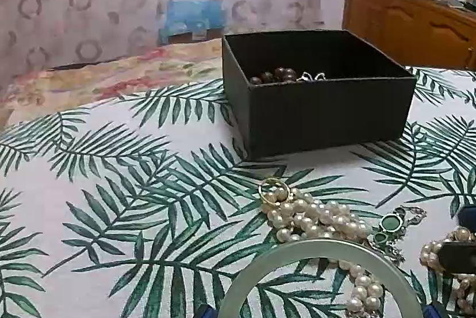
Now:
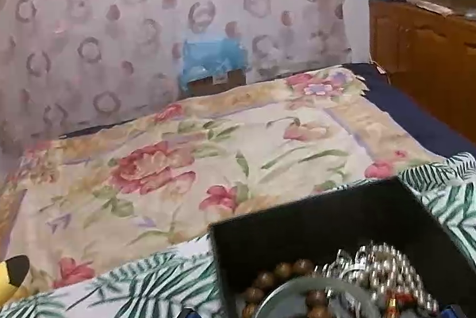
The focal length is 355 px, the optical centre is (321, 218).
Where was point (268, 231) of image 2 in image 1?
[260, 47]
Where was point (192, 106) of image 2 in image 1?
[175, 51]
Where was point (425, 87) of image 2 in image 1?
hidden
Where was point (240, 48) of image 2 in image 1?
[221, 10]
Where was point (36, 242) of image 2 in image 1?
hidden
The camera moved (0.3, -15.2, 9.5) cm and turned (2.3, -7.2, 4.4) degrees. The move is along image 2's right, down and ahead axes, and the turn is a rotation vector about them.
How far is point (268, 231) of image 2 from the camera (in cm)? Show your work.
Same point in image 1: (260, 47)
Lens distortion: too large to triangulate
Estimated depth ≈ 21.8 cm
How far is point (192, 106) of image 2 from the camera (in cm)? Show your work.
Same point in image 1: (175, 51)
Lens distortion: too large to triangulate
Estimated depth ≈ 117.4 cm
